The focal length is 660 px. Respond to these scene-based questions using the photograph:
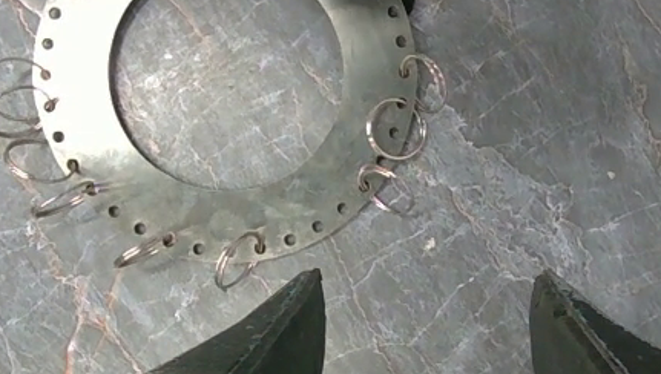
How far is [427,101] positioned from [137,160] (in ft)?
0.36

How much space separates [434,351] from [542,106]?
102 mm

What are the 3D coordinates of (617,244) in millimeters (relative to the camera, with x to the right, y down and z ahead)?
(109, 22, 239)

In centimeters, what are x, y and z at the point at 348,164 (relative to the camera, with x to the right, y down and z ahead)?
(0.8, -0.8, 25.0)

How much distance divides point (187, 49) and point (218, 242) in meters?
0.07

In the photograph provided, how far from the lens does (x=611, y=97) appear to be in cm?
24.1

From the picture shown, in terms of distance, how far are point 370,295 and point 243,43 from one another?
10.5cm

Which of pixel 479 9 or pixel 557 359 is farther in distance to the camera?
pixel 479 9

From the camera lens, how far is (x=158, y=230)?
25.7 centimetres

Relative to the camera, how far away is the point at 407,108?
24.8 cm

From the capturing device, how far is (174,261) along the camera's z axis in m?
0.26

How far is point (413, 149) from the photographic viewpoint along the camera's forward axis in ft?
0.82

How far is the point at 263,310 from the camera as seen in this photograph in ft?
0.40

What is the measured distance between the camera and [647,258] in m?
0.24

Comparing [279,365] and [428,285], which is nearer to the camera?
[279,365]

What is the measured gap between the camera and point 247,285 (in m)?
0.26

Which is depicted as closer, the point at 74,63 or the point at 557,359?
the point at 557,359
